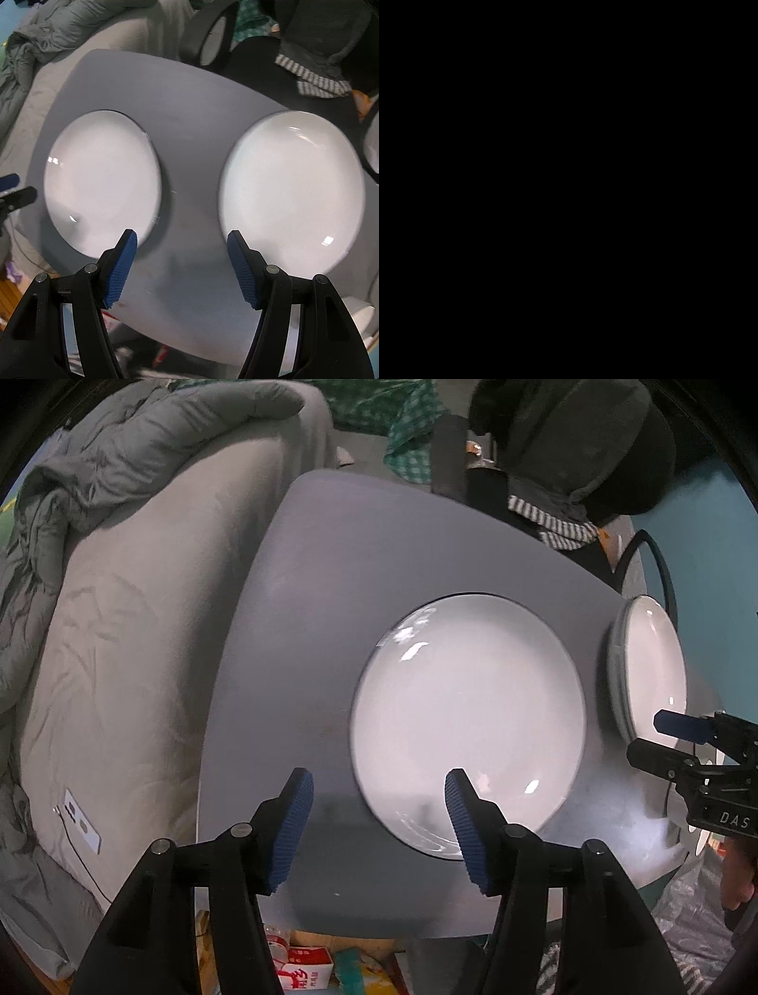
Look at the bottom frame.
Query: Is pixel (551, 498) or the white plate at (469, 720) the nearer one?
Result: the white plate at (469, 720)
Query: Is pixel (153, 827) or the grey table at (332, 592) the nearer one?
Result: the grey table at (332, 592)
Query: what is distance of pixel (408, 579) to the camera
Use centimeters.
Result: 20 centimeters
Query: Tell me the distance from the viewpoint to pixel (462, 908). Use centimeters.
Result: 19 centimeters
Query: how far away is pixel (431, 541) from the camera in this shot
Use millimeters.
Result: 200 millimeters
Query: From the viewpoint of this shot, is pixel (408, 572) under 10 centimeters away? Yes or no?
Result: no
